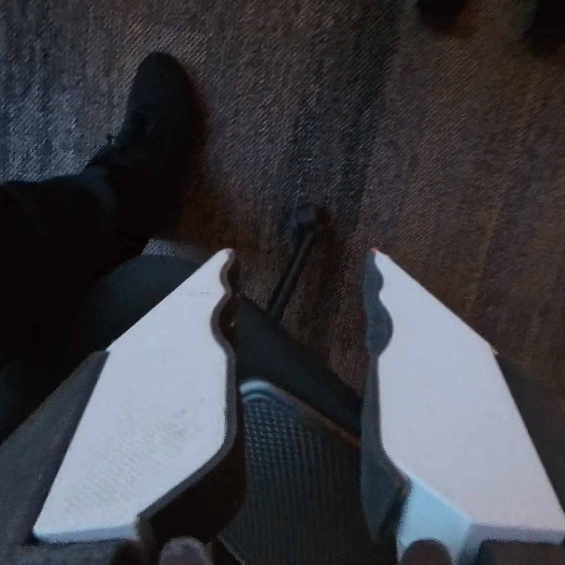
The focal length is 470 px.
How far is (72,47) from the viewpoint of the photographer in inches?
31.24

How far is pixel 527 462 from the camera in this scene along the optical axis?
69 mm

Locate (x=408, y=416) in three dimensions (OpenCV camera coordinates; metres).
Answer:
(0.022, 0.023, 0.078)

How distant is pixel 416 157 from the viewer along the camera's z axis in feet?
2.682

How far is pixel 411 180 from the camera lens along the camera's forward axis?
32.54 inches

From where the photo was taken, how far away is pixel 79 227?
0.527 metres

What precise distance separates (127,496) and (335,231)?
0.801 m

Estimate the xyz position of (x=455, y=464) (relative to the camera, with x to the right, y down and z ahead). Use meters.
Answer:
(0.027, 0.028, 0.069)

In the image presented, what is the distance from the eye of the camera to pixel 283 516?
0.651 feet

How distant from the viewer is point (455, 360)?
90mm

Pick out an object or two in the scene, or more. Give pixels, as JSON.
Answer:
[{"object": "black mesh chair seat", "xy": [289, 466]}]

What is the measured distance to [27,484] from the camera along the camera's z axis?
69 mm
